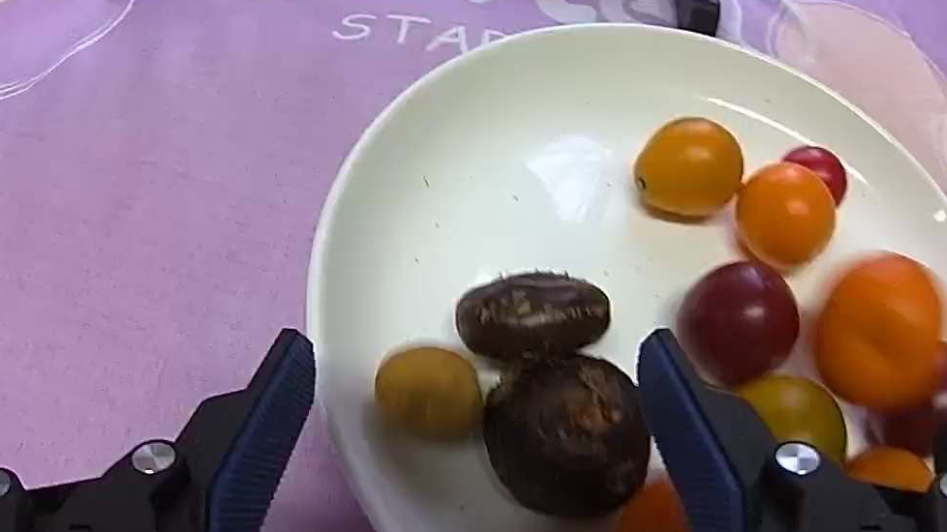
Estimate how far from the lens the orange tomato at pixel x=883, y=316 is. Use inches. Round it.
I'd estimate 6 in.

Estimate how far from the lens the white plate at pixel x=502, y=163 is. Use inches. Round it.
I'd estimate 9 in.

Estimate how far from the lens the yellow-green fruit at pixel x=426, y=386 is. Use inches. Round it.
I'd estimate 6 in.

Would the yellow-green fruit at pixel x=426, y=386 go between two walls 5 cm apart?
yes

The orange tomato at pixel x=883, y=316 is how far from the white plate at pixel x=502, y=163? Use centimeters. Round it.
They're about 14 cm apart.

